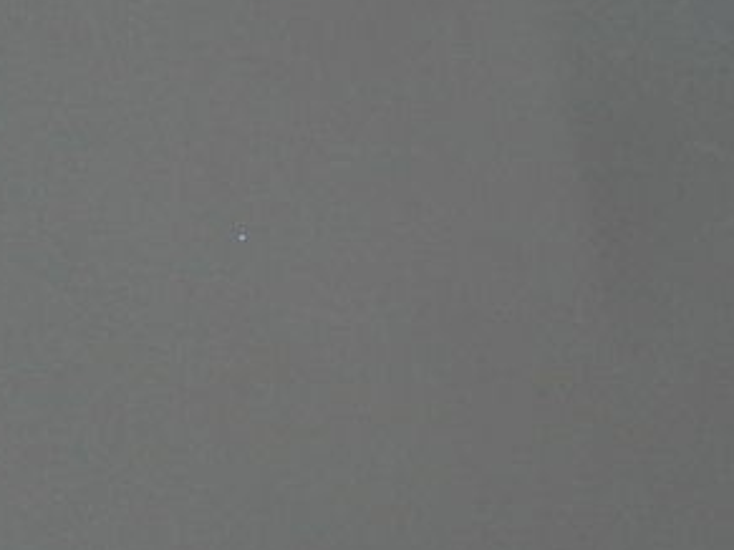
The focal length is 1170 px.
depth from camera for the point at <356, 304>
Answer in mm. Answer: 313 millimeters
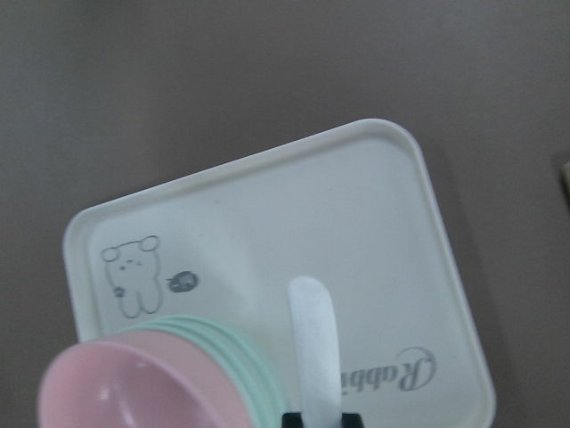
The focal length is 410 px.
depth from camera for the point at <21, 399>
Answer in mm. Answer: 379 millimeters
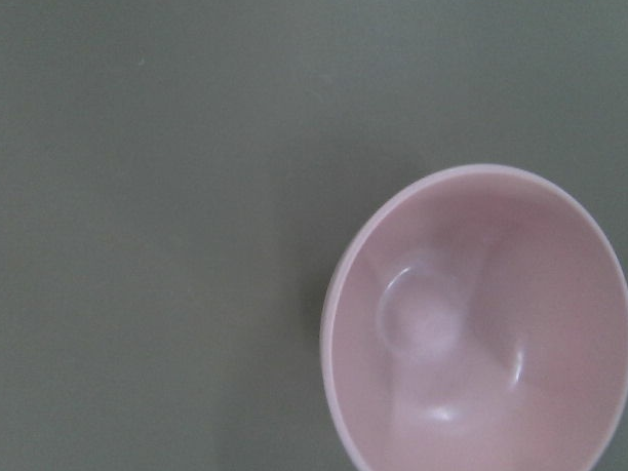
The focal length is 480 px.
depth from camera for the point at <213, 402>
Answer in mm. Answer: 210 millimeters
